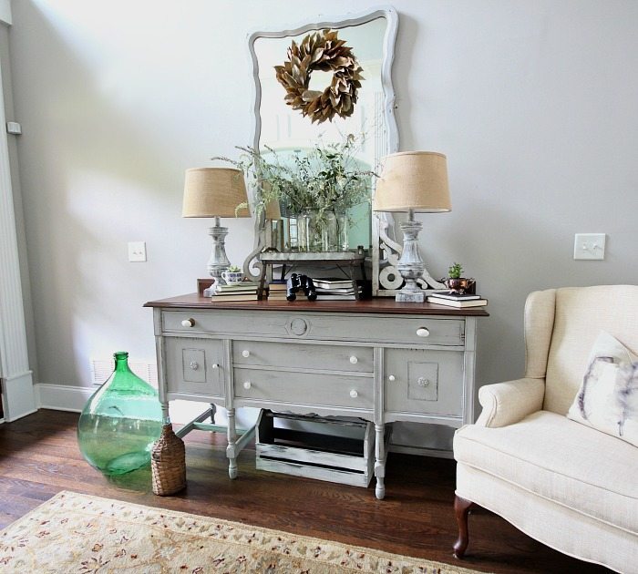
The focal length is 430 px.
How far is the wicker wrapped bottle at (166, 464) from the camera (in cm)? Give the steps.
Edges: (168, 423), (168, 496)
Actual size ≈ 30.8 cm
Size in pixels = 496 - 423 = 73 px
Depth = focal length × actual size / size in pixels = 430 × 30.8 / 73 = 181.4 cm
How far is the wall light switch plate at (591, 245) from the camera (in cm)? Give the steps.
Edges: (573, 247), (606, 247)
Actual size ≈ 14.0 cm
Size in pixels = 606 - 573 = 33 px
Depth = focal length × actual size / size in pixels = 430 × 14.0 / 33 = 182.4 cm
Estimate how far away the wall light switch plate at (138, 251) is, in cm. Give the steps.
Edges: (137, 241), (137, 262)
Actual size ≈ 12.5 cm
Size in pixels = 262 - 241 = 21 px
Depth = focal length × actual size / size in pixels = 430 × 12.5 / 21 = 256.0 cm
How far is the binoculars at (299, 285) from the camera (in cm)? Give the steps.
Edges: (286, 288), (316, 288)
Actual size ≈ 12.8 cm
Size in pixels = 316 - 286 = 30 px
Depth = focal length × actual size / size in pixels = 430 × 12.8 / 30 = 183.5 cm
